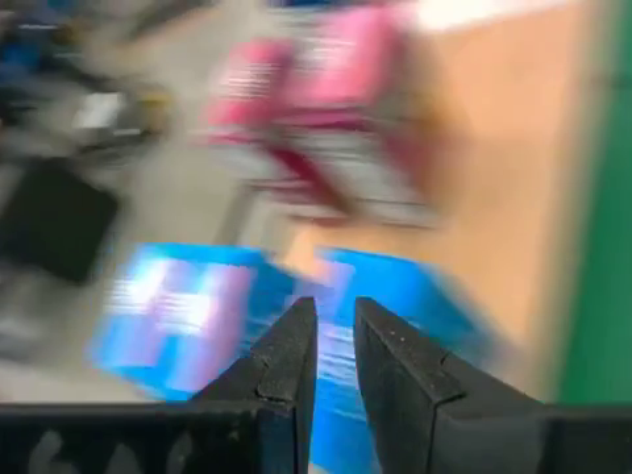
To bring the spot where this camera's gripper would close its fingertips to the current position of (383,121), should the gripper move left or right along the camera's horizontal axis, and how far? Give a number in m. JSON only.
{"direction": "right", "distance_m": 0.028}

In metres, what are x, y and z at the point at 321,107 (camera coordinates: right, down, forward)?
(0.002, -0.060, 0.199)

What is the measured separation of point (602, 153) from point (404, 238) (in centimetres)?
21.0

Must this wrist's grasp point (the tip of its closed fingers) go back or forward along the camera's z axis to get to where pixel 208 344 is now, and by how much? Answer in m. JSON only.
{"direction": "forward", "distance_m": 0.063}

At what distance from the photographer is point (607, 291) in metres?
0.324

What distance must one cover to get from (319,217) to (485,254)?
0.114 metres

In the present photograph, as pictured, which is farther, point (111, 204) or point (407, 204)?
point (111, 204)

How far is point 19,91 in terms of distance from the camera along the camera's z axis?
9.326 ft

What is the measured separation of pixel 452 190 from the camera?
286mm

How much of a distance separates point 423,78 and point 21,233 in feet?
8.341

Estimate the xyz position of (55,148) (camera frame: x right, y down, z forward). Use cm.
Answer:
(-190.5, -65.0, 302.0)

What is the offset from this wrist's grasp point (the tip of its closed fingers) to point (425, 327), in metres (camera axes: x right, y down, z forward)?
(0.031, 0.009, 0.030)

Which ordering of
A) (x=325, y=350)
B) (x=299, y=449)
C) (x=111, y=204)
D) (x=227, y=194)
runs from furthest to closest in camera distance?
(x=111, y=204) → (x=227, y=194) → (x=325, y=350) → (x=299, y=449)

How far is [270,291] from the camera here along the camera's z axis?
0.197 metres

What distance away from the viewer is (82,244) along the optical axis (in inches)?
95.83

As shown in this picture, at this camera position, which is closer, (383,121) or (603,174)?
(383,121)

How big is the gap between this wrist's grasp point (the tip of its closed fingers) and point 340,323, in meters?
0.034

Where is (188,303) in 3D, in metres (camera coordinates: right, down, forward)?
(-0.057, 0.030, 0.187)

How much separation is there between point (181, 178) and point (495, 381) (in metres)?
2.478

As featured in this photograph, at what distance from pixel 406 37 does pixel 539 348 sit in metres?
0.173

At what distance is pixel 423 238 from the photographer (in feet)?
0.923

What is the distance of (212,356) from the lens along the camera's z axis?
171mm

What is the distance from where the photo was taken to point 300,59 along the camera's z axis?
0.253 metres

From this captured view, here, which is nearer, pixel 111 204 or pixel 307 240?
pixel 307 240

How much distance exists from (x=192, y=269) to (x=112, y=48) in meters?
4.539

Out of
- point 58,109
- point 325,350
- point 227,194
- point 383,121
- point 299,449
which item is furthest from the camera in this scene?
point 58,109

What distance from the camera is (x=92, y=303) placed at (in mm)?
2300
